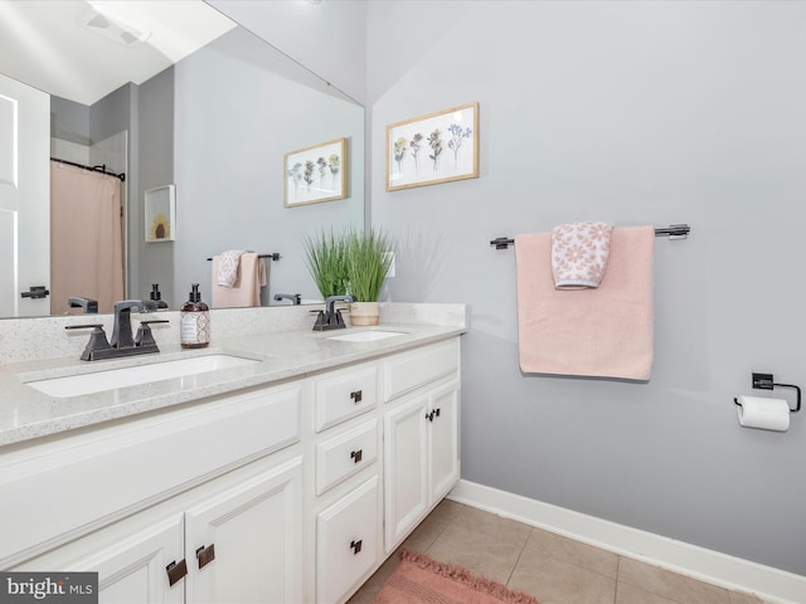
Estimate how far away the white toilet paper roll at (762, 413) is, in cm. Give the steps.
Edge pixels: (737, 411), (790, 416)
Actual span ≈ 16.2 cm
Apparent span = √((790 − 737)² + (416 − 411)²) = 53 px
Focal length ≈ 390 px
Depth = focal length × actual span ÷ apparent span = 390 × 16.2 ÷ 53 = 119.2 cm
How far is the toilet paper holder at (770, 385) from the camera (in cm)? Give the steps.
Edge pixels: (751, 374), (801, 405)
Actual span ≈ 19.1 cm
Apparent span = √((801 − 751)² + (405 − 374)²) = 59 px
Depth = focal length × actual span ÷ apparent span = 390 × 19.1 ÷ 59 = 126.3 cm
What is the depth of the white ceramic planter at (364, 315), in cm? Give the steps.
Edge pixels: (349, 313), (379, 313)
Actual span ≈ 13.9 cm
Apparent span = 379 − 349 = 30 px
Depth = focal length × actual span ÷ apparent span = 390 × 13.9 ÷ 30 = 180.7 cm
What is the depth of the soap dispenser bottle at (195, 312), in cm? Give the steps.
Edge pixels: (194, 283), (194, 348)
Actual span ≈ 19.5 cm
Apparent span = 348 − 283 = 65 px
Depth = focal length × actual span ÷ apparent span = 390 × 19.5 ÷ 65 = 117.0 cm
